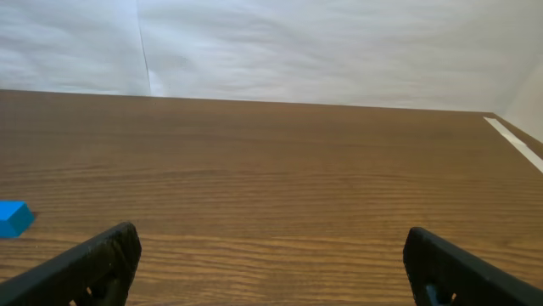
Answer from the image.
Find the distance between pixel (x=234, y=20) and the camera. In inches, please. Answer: Somewhere near 20.8 in.
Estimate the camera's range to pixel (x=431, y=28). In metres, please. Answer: The depth is 0.537 m.
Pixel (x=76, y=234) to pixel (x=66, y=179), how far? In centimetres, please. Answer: 11.0 cm
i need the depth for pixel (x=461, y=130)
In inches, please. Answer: 22.2 in from the camera.
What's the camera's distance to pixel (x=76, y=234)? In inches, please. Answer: That's 11.7 in.
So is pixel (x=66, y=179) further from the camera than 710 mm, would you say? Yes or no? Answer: No
